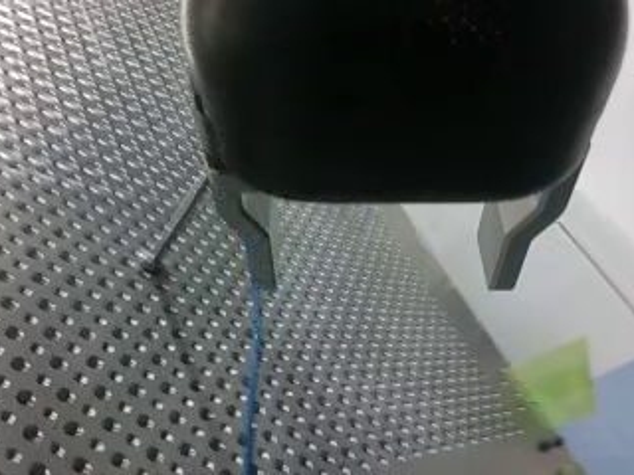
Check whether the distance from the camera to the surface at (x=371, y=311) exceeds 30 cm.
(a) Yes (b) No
(a) Yes
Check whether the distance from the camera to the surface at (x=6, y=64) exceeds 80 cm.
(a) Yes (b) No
(b) No
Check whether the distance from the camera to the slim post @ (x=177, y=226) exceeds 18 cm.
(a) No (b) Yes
(b) Yes
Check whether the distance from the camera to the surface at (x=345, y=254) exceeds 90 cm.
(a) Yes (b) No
(b) No
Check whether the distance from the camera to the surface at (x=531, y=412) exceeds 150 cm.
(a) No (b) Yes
(a) No
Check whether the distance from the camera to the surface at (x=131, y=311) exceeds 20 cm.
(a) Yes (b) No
(a) Yes
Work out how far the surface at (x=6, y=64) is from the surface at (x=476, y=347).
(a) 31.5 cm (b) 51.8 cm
(b) 51.8 cm
